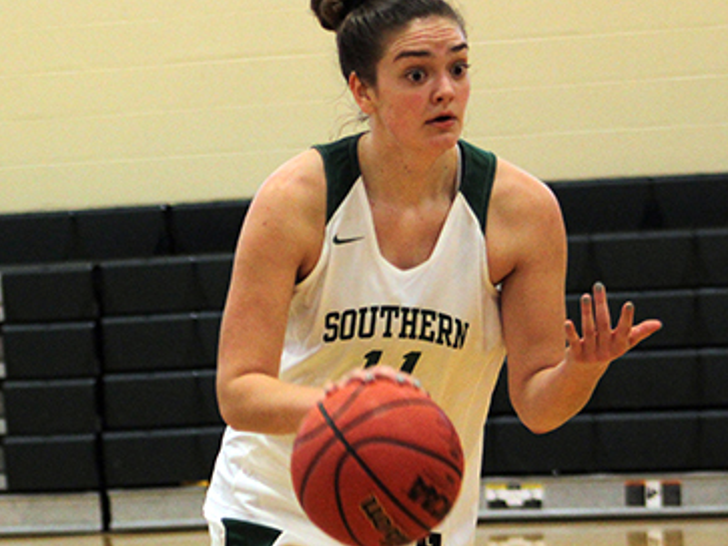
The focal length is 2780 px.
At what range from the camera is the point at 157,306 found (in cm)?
1596

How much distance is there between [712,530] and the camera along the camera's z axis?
564 inches

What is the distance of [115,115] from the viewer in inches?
662

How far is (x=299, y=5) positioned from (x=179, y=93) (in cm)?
94

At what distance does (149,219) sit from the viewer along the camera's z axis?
635 inches

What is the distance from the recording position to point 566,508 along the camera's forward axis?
1546 centimetres

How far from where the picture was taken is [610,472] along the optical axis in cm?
1525

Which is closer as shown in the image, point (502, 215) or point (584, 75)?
point (502, 215)

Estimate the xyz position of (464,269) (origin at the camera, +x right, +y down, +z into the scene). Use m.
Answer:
(0.17, -0.01, 4.65)

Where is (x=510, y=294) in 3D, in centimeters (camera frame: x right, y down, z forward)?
(25, 4, 475)

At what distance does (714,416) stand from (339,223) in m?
10.7

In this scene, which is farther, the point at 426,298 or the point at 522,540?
the point at 522,540

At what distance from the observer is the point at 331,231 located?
180 inches

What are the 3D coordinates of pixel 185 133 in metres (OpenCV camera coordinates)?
(-1.07, -0.84, 16.70)

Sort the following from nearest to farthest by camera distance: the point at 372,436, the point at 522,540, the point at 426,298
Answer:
the point at 372,436, the point at 426,298, the point at 522,540

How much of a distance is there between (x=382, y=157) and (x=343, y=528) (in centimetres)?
92

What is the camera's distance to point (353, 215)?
4593 millimetres

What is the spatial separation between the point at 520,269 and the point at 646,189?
10.7m

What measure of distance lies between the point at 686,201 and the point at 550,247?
10.7m

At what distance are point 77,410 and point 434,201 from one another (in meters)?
11.5

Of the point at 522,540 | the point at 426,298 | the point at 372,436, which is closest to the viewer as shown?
the point at 372,436

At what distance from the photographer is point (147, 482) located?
1595cm

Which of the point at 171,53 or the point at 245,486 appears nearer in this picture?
the point at 245,486
